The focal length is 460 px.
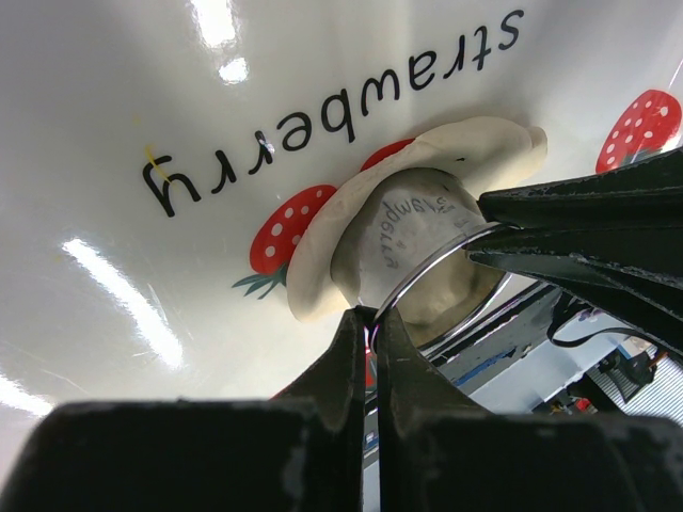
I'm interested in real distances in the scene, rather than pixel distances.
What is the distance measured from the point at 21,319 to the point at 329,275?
7.9 cm

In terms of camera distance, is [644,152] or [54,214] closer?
[54,214]

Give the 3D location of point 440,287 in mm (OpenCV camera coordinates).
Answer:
(36, 11, 166)

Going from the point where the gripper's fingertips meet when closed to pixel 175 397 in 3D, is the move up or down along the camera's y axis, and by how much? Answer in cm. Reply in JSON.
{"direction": "down", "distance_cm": 3.0}

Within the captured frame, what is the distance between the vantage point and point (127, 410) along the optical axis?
0.036 meters

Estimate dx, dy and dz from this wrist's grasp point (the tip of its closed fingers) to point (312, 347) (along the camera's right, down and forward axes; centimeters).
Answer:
(-2.2, 1.9, 4.5)

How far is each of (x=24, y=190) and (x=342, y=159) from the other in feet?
0.233

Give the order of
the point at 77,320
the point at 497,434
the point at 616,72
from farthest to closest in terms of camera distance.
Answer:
the point at 616,72, the point at 77,320, the point at 497,434

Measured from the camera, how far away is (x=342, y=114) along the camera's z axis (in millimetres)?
116

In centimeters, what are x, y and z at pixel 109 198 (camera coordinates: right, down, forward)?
(-4.8, -1.2, 9.9)

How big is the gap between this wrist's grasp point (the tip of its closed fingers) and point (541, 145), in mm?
85

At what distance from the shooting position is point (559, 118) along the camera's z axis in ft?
0.558

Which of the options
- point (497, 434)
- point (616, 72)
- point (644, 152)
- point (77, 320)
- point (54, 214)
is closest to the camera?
point (497, 434)

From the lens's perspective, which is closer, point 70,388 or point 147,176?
point 147,176

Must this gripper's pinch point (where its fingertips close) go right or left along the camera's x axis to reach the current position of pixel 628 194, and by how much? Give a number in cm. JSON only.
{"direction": "right", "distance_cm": 5.9}

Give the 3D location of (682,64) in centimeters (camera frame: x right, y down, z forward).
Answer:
(14.9, -8.4, 18.9)

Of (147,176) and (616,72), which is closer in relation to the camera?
(147,176)

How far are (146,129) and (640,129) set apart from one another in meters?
0.225

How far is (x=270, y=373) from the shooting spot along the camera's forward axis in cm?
19.1

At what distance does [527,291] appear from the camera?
0.310 m

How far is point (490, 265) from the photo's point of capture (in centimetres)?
14.7

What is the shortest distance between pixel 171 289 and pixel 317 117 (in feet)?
0.197

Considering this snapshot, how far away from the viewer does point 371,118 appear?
12.2 cm

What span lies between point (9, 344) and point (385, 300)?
9.2cm

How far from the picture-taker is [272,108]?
0.104 meters

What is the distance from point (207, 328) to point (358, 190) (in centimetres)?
6.4

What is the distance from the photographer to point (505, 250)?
0.434 ft
